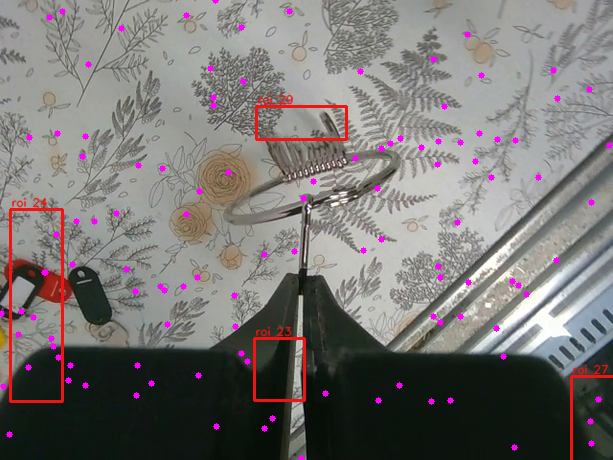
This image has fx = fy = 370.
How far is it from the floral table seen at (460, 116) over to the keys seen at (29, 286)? About 33 centimetres
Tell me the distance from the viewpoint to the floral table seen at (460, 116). About 26 centimetres
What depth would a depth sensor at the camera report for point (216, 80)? About 25 centimetres
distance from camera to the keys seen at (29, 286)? About 27 centimetres
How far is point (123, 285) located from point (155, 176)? About 9 centimetres
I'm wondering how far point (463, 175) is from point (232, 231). About 17 centimetres
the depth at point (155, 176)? About 26 centimetres
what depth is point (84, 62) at About 24 centimetres
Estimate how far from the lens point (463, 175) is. About 27 centimetres
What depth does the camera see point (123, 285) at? About 28 centimetres
